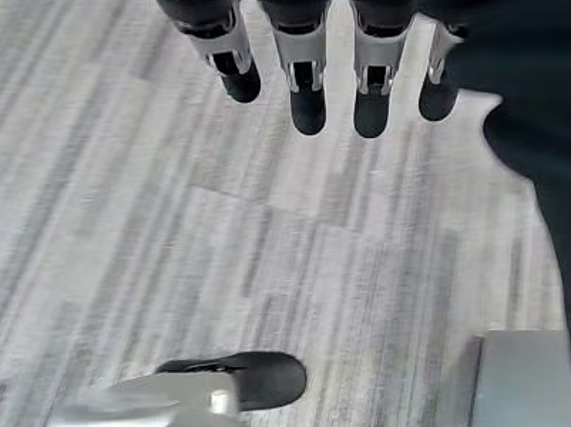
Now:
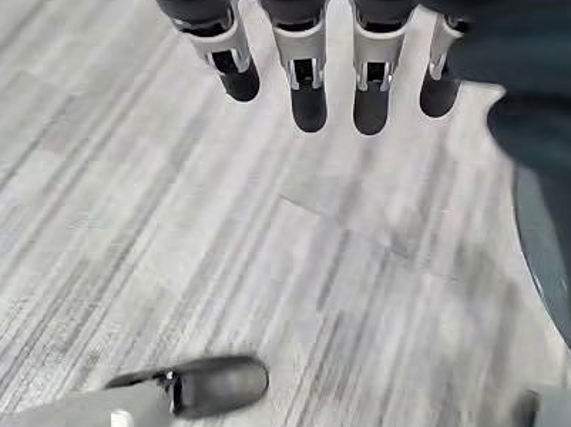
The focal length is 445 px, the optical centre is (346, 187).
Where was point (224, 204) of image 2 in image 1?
[128, 199]
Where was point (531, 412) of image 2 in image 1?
[478, 356]
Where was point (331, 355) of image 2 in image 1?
[263, 337]
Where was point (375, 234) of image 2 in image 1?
[298, 206]
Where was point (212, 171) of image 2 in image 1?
[111, 166]
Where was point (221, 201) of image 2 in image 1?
[124, 196]
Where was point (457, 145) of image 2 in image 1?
hidden
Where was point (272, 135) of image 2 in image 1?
[173, 118]
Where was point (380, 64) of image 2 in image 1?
on the gripper
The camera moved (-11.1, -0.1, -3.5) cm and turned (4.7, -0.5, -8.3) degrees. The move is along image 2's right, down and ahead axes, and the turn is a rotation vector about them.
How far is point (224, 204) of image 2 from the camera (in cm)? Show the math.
Same point in image 1: (128, 199)
Lens distortion: small
Corrected for the turn = (128, 199) rotated by (-4.7, 0.5, 8.3) degrees = (130, 204)
Shift in x = 130 - 224 = -94 px
Pixels from centre = 130 - 346 = -216 px
Depth = (focal length × move right - pixels from centre × move ahead) / shift = (445 × (-11.1) - (-216) × (-3.5)) / (-94) = (-4939.5 - 756) / (-94) = -5695.5 / (-94) = 60.6 cm
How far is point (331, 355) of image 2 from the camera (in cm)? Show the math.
Same point in image 1: (263, 337)
Lens distortion: small
Corrected for the turn = (263, 337) rotated by (-4.7, 0.5, 8.3) degrees = (240, 365)
Shift in x = 240 - 331 = -91 px
Pixels from centre = 240 - 346 = -106 px
Depth = (focal length × move right - pixels from centre × move ahead) / shift = (445 × (-11.1) - (-106) × (-3.5)) / (-91) = (-4939.5 - 371) / (-91) = -5310.5 / (-91) = 58.4 cm
